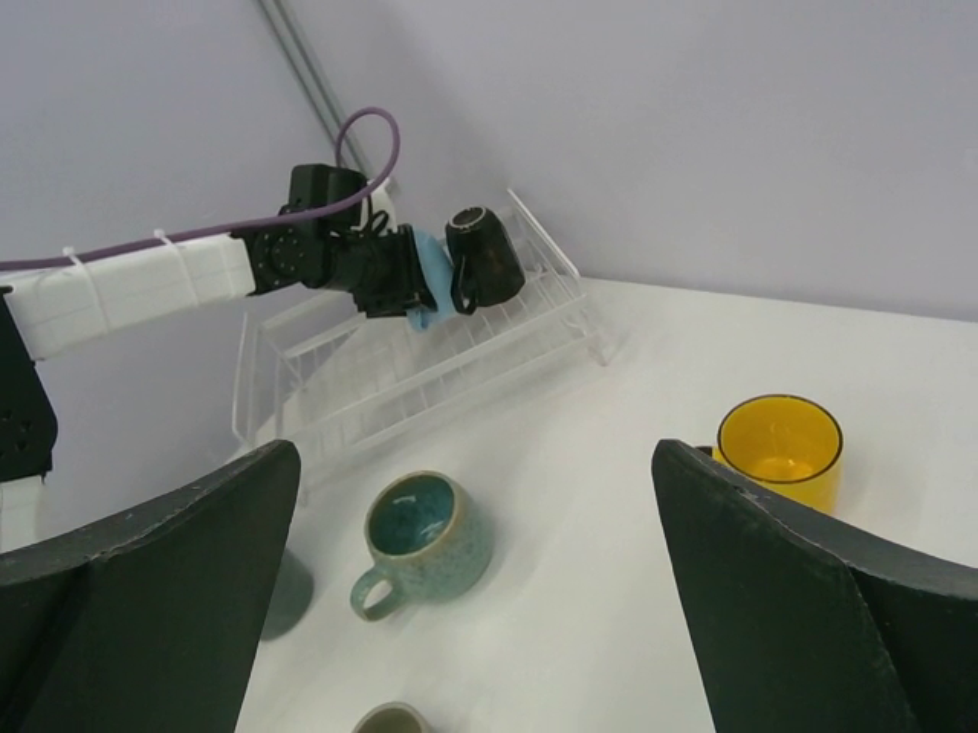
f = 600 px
I need the distance from the fingertips to the teal mug. (in cm) Just the number. 39.2
How far forward must the end effector still travel before its fingertips draw level with the yellow cup? (in cm) Just the number. 20.1
Does the yellow cup lie left or right of the jaws? right
